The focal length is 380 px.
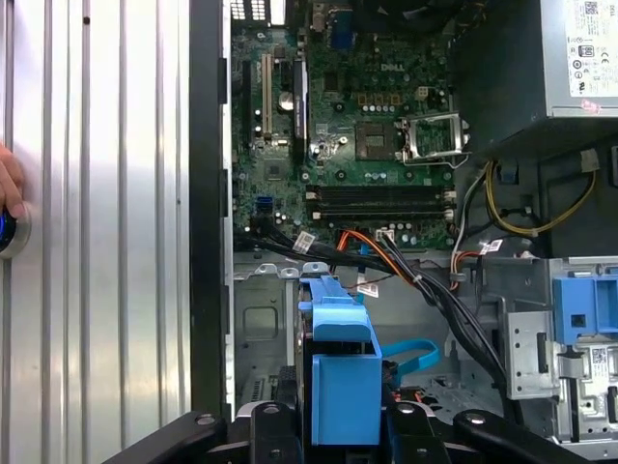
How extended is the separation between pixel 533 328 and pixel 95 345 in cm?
41.2

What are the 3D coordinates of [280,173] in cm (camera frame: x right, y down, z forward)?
(-2.8, -6.7, 40.8)

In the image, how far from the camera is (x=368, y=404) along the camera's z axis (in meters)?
0.109

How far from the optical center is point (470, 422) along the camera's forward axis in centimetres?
10.9

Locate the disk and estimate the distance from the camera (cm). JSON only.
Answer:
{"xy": [340, 388], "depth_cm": 10.9}

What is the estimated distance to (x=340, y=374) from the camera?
4.30 inches

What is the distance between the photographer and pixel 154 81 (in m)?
0.424

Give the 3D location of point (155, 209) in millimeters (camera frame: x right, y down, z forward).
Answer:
(-164, -30, 417)

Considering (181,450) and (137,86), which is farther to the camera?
(137,86)

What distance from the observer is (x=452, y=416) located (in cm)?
33.9

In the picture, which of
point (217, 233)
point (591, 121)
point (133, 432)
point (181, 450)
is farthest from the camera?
point (133, 432)

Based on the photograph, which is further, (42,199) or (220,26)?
(42,199)

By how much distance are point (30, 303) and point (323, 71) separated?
400mm

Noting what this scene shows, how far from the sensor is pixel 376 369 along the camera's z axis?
0.360ft

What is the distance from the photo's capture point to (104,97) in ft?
1.377

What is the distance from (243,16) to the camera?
39.8 centimetres

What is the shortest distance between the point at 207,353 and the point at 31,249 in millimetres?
288

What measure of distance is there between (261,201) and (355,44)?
20.5 centimetres
